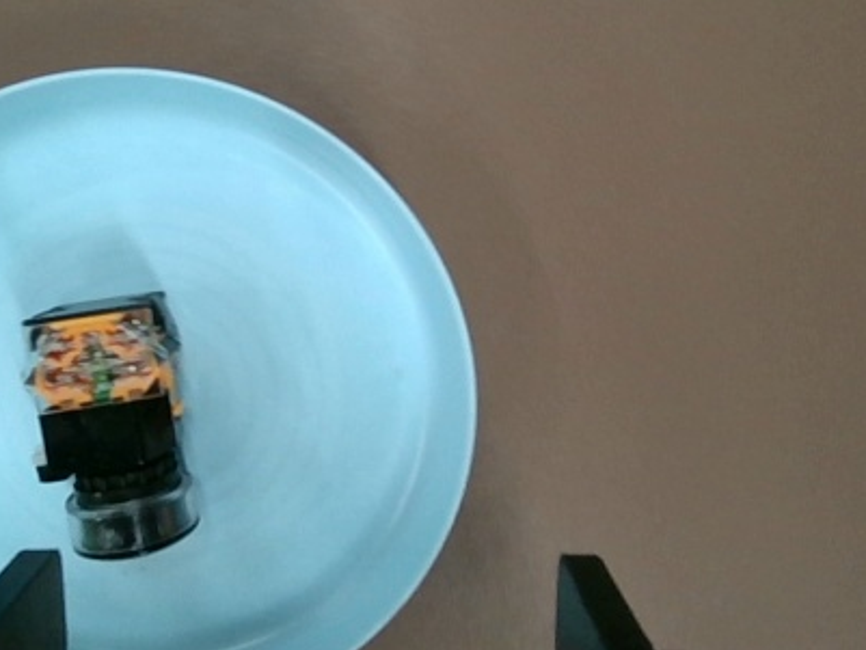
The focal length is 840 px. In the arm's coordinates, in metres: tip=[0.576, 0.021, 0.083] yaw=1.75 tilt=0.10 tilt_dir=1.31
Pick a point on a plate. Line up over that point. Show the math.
Plate: pixel (316, 253)
Going straight down, the gripper lands at: (301, 454)
Offset right in the image ≈ 0.006 m
Offset up in the image ≈ 0.060 m
Image right, in the arm's axes = (cos(yaw), sin(yaw)) = (cos(1.75), sin(1.75)) = (-0.178, 0.984)
Image up, in the arm's axes = (-sin(yaw), cos(yaw)) = (-0.984, -0.178)
Move = offset right × image right + offset up × image up = 0.006 × (-0.178, 0.984) + 0.060 × (-0.984, -0.178) = (-0.060, -0.005) m
Target = tip + move = (0.576, 0.021) + (-0.060, -0.005) = (0.516, 0.016) m
Length of the move = √((-0.060)² + (-0.005)²) = 0.060 m
Lined up before moving (within 0.02 m)? 0.060 ≥ 0.02, so no
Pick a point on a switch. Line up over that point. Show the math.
Switch: pixel (115, 428)
Going straight down, the gripper lands at: (301, 454)
Offset right in the image ≈ -0.049 m
Offset up in the image ≈ 0.018 m
Image right, in the arm's axes = (cos(yaw), sin(yaw)) = (cos(1.75), sin(1.75)) = (-0.178, 0.984)
Image up, in the arm's axes = (-sin(yaw), cos(yaw)) = (-0.984, -0.178)
Move = offset right × image right + offset up × image up = -0.049 × (-0.178, 0.984) + 0.018 × (-0.984, -0.178) = (-0.009, -0.051) m
Target = tip + move = (0.576, 0.021) + (-0.009, -0.051) = (0.567, -0.030) m
Length of the move = √((-0.009)² + (-0.051)²) = 0.052 m
Lined up before moving (within 0.02 m)? 0.052 ≥ 0.02, so no
